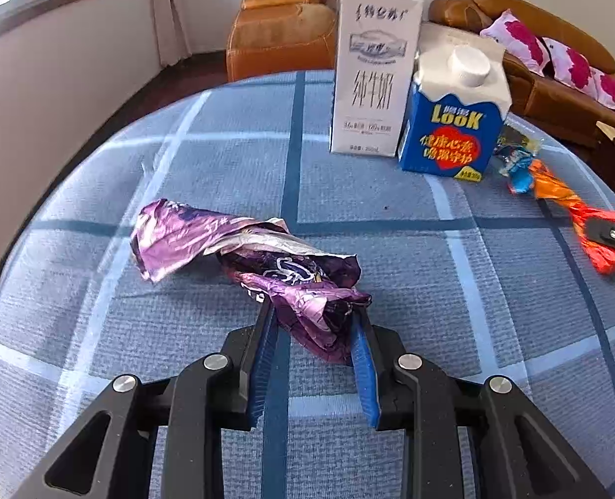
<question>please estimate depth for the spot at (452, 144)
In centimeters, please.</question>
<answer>19.8 centimeters.</answer>
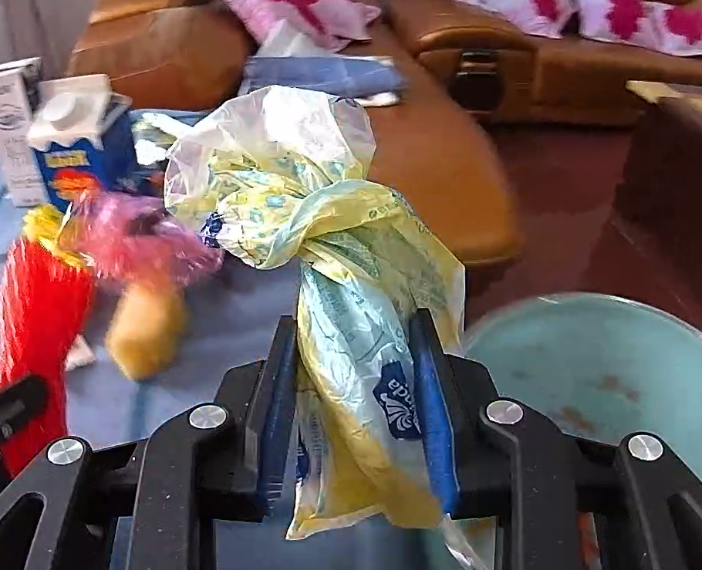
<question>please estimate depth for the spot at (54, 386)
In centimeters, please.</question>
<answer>17.0 centimeters.</answer>
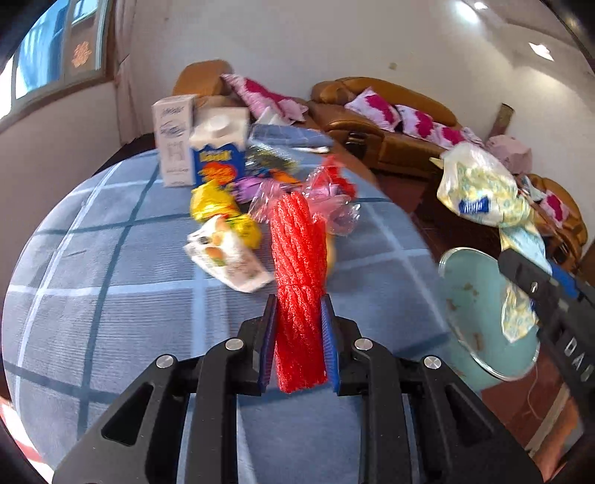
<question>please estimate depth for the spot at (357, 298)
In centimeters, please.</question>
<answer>19.6 centimeters.</answer>
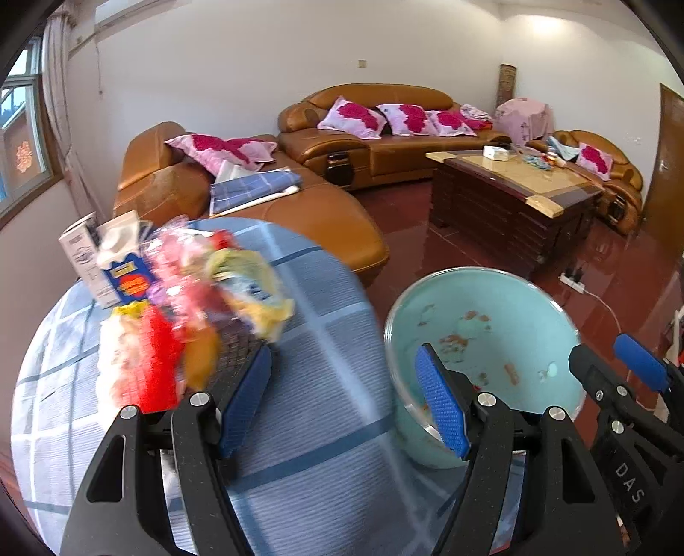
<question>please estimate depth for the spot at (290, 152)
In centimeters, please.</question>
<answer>171.3 centimeters.</answer>
